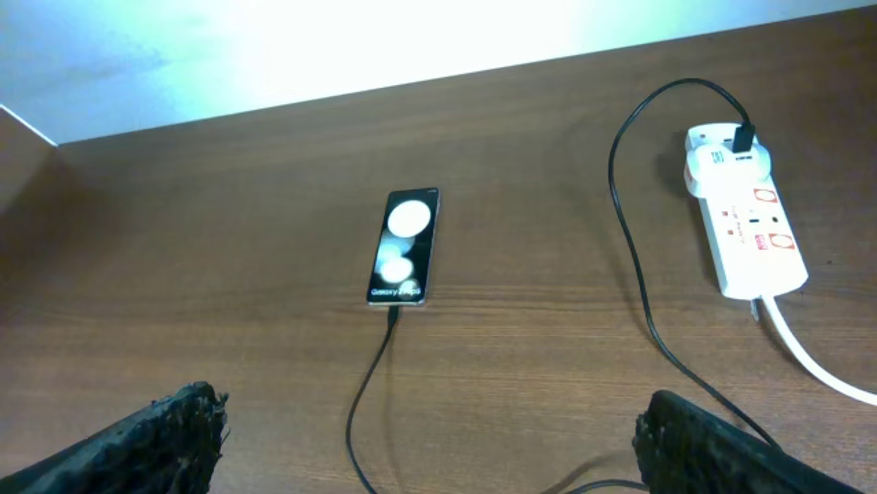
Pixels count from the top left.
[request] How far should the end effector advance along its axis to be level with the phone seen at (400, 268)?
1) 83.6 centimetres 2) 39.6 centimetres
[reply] 2
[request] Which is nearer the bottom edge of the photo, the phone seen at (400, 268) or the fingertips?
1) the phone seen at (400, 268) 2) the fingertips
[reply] 2
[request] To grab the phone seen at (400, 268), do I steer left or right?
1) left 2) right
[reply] 1
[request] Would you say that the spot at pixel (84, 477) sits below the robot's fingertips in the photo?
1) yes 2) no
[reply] 1
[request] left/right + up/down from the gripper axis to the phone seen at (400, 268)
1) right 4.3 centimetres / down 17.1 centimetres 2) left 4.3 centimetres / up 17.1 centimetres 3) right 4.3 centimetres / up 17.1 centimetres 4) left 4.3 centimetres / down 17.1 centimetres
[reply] 4
